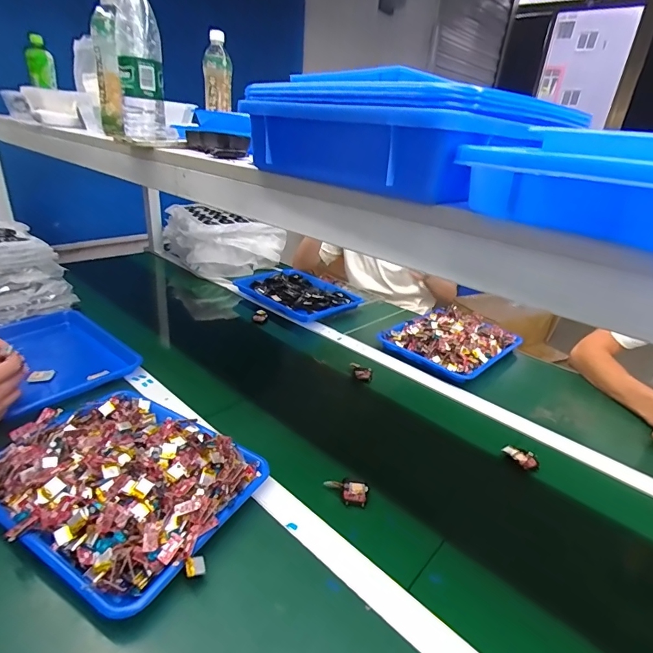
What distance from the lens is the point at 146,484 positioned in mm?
494

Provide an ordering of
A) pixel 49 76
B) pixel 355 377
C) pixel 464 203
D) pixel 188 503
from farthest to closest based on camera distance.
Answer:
pixel 49 76, pixel 355 377, pixel 188 503, pixel 464 203

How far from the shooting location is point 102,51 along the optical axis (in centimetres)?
63.2

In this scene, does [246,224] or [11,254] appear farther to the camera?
[246,224]

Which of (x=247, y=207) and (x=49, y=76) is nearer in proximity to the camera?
(x=247, y=207)

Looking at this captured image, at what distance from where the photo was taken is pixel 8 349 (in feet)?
2.076

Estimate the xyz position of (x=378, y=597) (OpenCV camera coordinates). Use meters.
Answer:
(0.057, 0.298, 0.454)

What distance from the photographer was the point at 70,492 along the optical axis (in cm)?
49.6

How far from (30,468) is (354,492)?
16.51 inches

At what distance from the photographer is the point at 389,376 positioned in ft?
2.727

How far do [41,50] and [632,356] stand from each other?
161.2cm

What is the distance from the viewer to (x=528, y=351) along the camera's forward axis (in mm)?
2402

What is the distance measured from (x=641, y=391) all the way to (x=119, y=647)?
0.921 metres

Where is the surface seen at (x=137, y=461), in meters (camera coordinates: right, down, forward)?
(-0.239, 0.171, 0.524)

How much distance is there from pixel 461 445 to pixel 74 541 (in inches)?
22.49

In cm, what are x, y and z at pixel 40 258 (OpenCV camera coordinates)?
(-63.3, -15.1, 91.5)

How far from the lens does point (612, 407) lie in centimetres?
81.2

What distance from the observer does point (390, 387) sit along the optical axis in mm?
825

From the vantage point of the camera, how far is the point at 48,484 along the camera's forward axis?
1.611ft

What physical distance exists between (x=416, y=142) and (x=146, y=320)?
53.91 inches

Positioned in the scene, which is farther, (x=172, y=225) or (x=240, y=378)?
(x=172, y=225)

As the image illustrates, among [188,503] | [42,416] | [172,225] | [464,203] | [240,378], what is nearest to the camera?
[464,203]

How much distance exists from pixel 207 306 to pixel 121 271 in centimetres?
29.0
